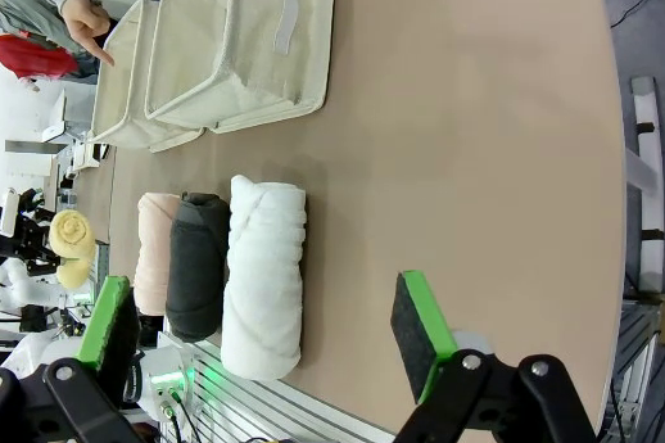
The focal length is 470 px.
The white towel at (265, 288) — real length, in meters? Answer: 0.21 metres
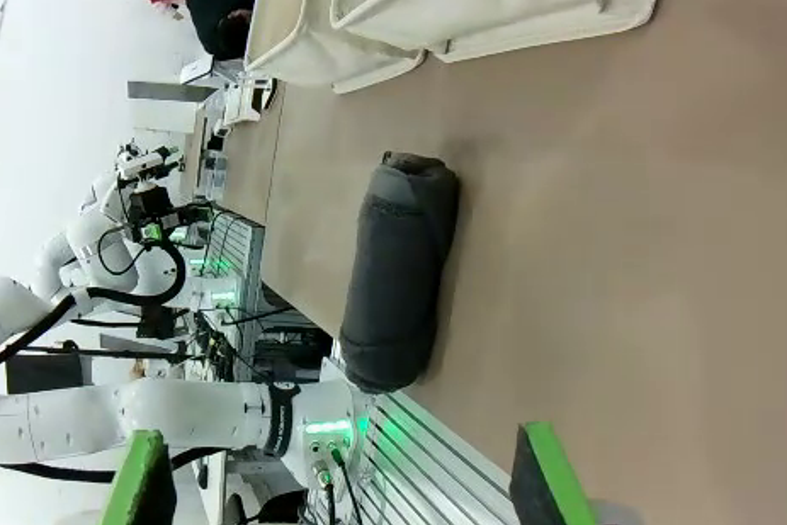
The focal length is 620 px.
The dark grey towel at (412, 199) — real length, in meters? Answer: 0.20 metres
